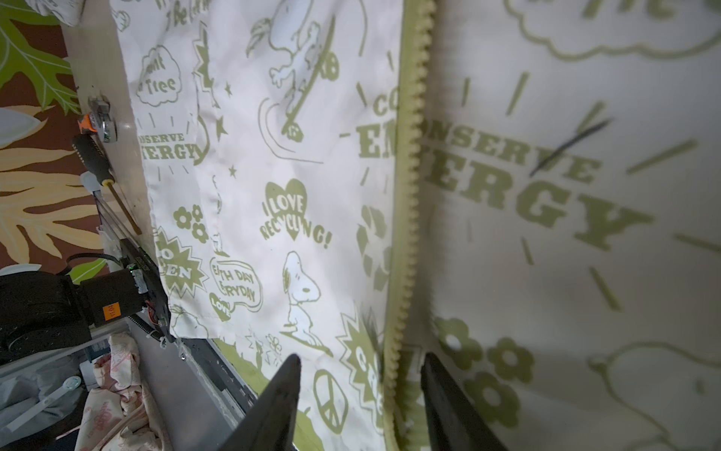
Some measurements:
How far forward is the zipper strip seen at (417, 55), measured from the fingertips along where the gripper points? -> Approx. 2.4 centimetres.
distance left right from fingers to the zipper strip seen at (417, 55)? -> For the zipper strip seen at (417, 55): 1.6 centimetres right.
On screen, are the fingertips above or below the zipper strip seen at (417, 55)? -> In the image, the fingertips are below the zipper strip seen at (417, 55).
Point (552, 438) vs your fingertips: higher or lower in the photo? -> Point (552, 438) is lower in the photo.
